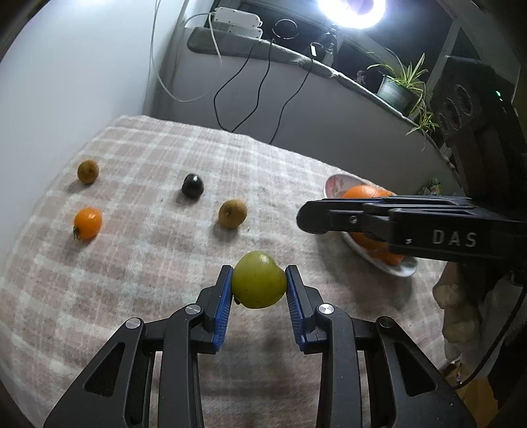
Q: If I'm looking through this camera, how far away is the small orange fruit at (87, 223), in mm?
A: 119 millimetres.
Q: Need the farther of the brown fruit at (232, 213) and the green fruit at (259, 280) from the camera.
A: The brown fruit.
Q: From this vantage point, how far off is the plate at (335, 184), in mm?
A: 272 millimetres.
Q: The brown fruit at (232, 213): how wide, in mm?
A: 27 millimetres.
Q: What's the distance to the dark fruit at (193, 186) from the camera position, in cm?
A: 19.4 centimetres.
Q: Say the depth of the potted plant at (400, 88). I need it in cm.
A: 49.7 centimetres.
